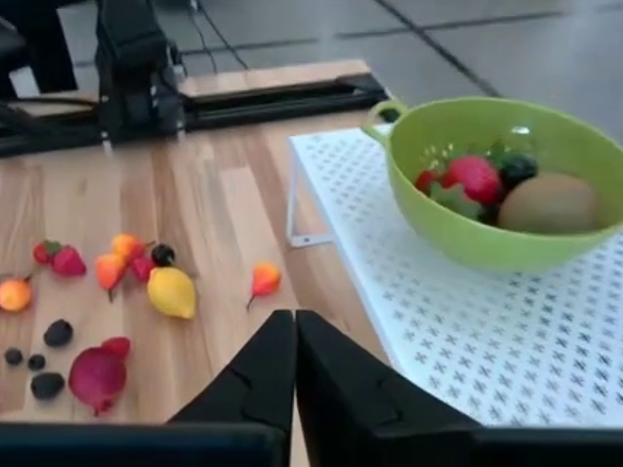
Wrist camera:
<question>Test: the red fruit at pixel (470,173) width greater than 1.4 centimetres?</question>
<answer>Yes</answer>
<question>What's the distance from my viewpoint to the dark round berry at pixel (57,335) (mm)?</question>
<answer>442</answer>
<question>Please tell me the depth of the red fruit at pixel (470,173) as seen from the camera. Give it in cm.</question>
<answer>29.7</answer>
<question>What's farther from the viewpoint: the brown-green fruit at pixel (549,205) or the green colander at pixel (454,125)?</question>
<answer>green colander</answer>
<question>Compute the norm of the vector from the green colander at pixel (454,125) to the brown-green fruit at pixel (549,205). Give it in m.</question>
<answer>0.109</answer>
